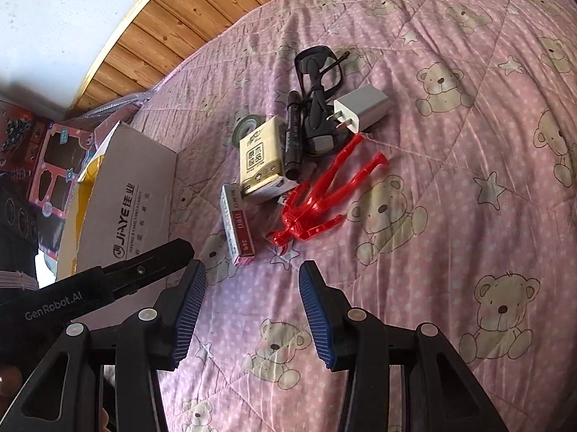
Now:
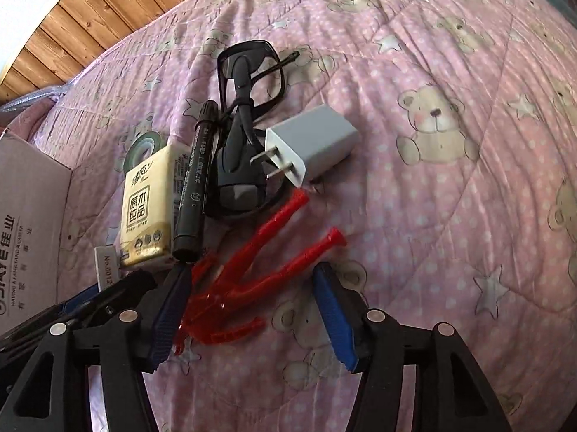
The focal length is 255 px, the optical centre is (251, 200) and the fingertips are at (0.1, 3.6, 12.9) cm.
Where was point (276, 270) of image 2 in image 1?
[347, 183]
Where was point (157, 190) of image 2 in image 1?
[270, 142]
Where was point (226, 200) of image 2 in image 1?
[313, 146]
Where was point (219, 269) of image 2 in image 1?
[310, 189]
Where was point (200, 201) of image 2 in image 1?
[299, 146]
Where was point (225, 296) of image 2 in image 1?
[317, 202]
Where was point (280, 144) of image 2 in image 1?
[343, 108]
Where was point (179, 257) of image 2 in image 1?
[289, 176]
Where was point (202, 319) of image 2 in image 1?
[301, 220]
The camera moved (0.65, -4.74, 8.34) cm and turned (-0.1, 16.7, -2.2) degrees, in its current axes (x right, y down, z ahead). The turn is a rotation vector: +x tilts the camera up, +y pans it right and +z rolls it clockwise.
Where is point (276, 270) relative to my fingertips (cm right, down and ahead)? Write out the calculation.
In image 1: (347, 183)
Lens distortion: small
With the camera's turn undone = (347, 183) rotated by (0.1, -16.7, 2.2) degrees = (269, 186)
Disparity in y = 186 - 270 = -84 px
Pixels from centre = 186 - 200 = -14 px
Depth = (focal length * move down - pixels from centre * move ahead) / disparity = (255 * (-4.74) - (-14) * 8.34) / (-84) = (-1208.7 - (-116.76)) / (-84) = -1091.94 / (-84) = 13.0 cm
Right of the camera = (x - centre x) * depth / focal length = (276 - 251) * 13.0 / 255 = 1.3 cm
Down from the camera = (y - centre y) * depth / focal length = (270 - 200) * 13.0 / 255 = 3.6 cm
Offset = (right, down, depth) - fingertips = (1.3, 3.6, 13.0) - (0.1, 3.6, 12.9) = (1.2, 0.0, 0.1) cm
Between the fingers? yes
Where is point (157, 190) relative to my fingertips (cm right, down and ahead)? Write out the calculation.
In image 1: (270, 142)
Lens distortion: small
With the camera's turn undone = (270, 142) rotated by (0.1, -16.7, 2.2) degrees = (197, 140)
Disparity in y = 140 - 190 = -50 px
Pixels from centre = 140 - 200 = -60 px
Depth = (focal length * move down - pixels from centre * move ahead) / disparity = (255 * (-4.74) - (-60) * 8.34) / (-50) = (-1208.7 - (-500.4)) / (-50) = -708.3 / (-50) = 14.2 cm
Right of the camera ~ -5.5 cm
Down from the camera ~ -0.6 cm
Offset = (right, down, depth) - fingertips = (-5.5, -0.6, 14.2) - (0.1, 3.6, 12.9) = (-5.6, -4.2, 1.3) cm
Between the fingers? no
